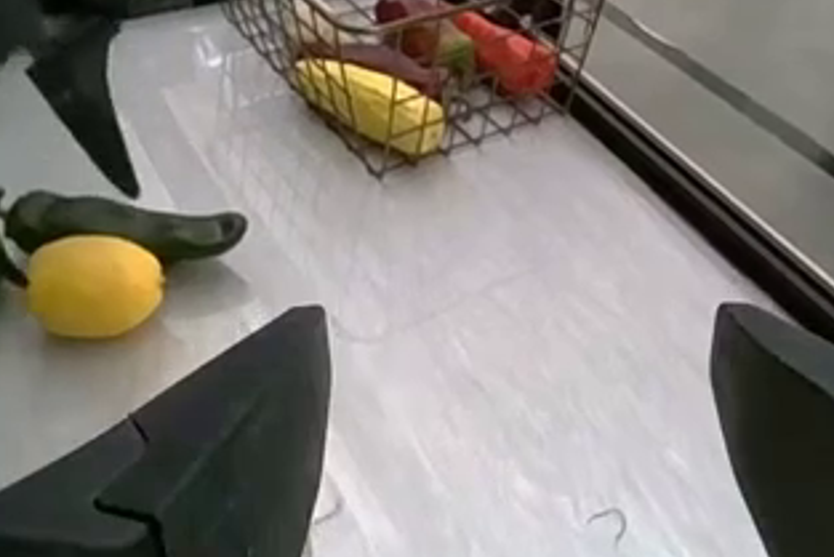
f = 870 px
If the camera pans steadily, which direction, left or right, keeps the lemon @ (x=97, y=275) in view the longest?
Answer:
Left.
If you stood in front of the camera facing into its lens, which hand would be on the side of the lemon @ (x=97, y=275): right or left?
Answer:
Right.
